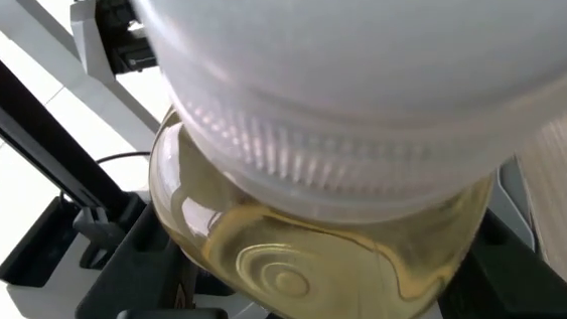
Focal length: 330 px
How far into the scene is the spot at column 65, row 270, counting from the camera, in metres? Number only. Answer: 0.433
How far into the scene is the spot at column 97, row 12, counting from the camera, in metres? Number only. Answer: 0.417
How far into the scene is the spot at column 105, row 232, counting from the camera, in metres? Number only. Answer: 0.374
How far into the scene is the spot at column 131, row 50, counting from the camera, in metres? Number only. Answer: 0.464
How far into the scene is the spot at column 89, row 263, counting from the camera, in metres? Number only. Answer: 0.437
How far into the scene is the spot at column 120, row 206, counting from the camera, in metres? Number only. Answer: 0.349
